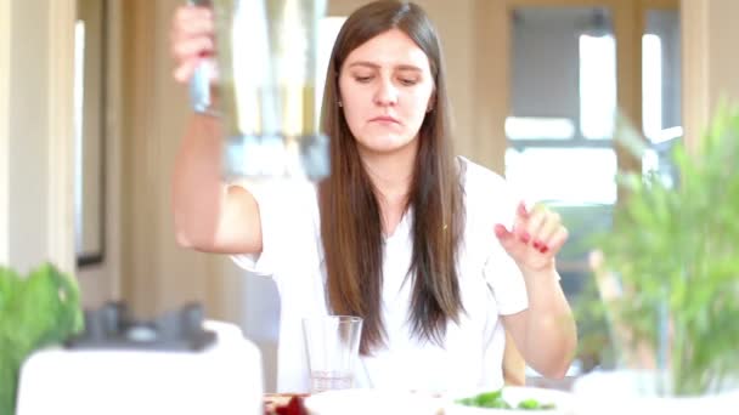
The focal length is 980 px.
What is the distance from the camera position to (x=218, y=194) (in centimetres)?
125

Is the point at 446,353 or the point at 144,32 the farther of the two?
the point at 144,32

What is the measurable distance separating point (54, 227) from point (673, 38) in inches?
116

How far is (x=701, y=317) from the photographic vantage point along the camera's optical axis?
0.66 meters

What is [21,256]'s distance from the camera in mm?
2516

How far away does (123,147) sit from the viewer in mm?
4242

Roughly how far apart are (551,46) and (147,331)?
3900 millimetres

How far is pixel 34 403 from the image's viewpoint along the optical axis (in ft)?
2.30

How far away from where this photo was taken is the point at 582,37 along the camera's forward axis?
4469mm

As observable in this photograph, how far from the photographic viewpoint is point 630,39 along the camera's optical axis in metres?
4.39

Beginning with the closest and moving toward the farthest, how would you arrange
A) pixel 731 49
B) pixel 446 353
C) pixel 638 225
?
pixel 638 225 → pixel 446 353 → pixel 731 49

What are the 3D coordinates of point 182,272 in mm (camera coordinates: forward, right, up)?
(4410, -835, -291)

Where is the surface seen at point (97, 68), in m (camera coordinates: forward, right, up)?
(3.85, -1.06, 0.54)

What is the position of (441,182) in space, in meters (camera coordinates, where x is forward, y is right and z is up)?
(1.50, 0.11, 0.04)

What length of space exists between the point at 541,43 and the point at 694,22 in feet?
6.03

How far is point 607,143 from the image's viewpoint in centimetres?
443

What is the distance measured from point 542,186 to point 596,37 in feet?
2.36

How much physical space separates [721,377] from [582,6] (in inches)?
156

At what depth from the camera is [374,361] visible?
137cm

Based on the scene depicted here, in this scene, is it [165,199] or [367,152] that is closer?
[367,152]

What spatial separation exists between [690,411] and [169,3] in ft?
13.2

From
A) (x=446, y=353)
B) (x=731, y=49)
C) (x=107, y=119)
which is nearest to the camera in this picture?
(x=446, y=353)

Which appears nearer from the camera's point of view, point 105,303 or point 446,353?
point 105,303
